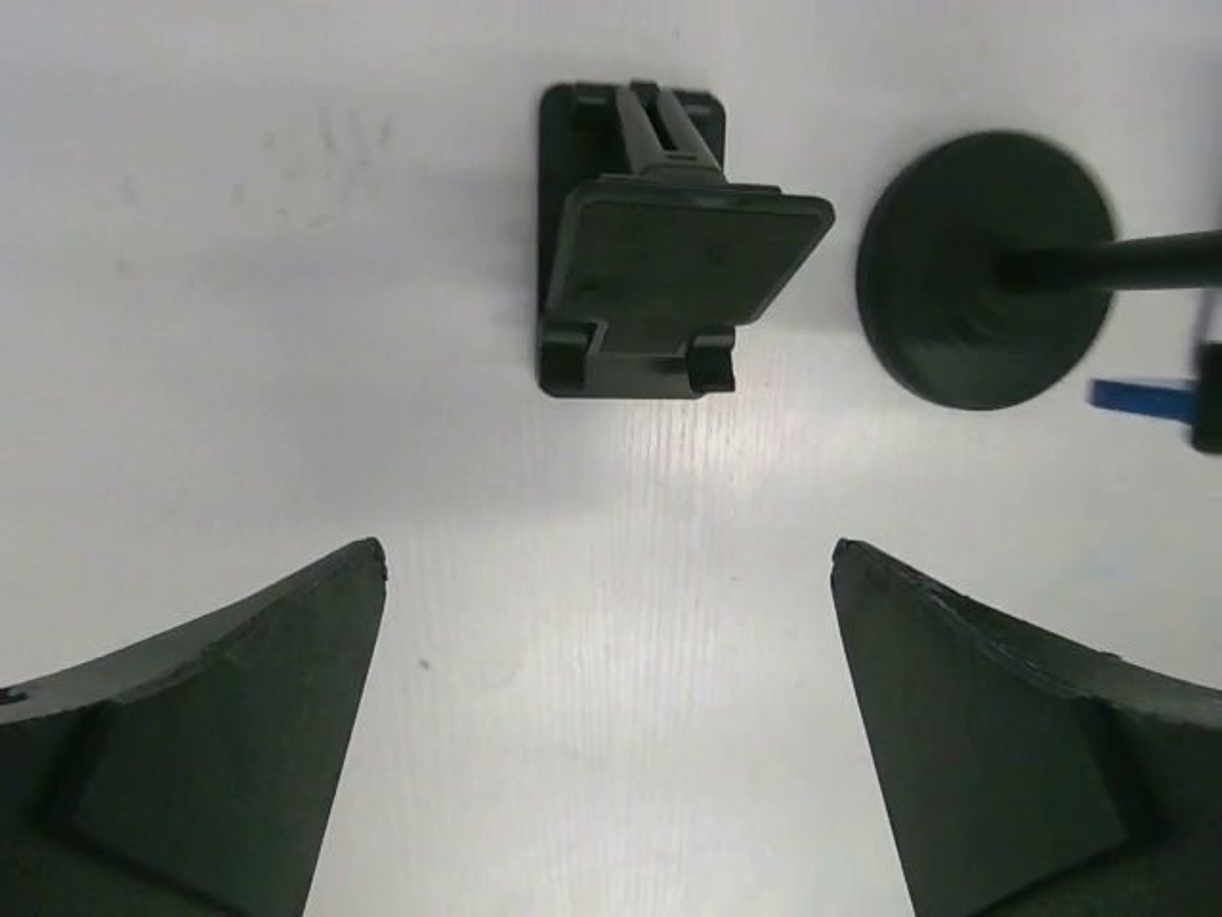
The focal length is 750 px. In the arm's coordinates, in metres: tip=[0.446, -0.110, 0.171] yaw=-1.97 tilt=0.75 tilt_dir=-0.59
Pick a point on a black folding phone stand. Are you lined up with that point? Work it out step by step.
Black folding phone stand: at (663, 256)
Going straight down, the gripper lands at: (543, 454)
Error right in the image: about 0.024 m
Error up in the image: about 0.066 m
Image right, in the arm's axes = (cos(yaw), sin(yaw)) = (cos(-1.97), sin(-1.97)) = (-0.389, -0.921)
Image up, in the arm's axes = (-sin(yaw), cos(yaw)) = (0.921, -0.389)
Move = error right * image right + error up * image up = 0.024 * (-0.389, -0.921) + 0.066 * (0.921, -0.389) = (0.051, -0.048) m
New position = tip + move = (0.446, -0.110) + (0.051, -0.048) = (0.497, -0.158) m
Distance to move = sqrt(0.051^2 + (-0.048)^2) = 0.070 m
Lined up (within 0.02 m)? 0.070 >= 0.02, so no
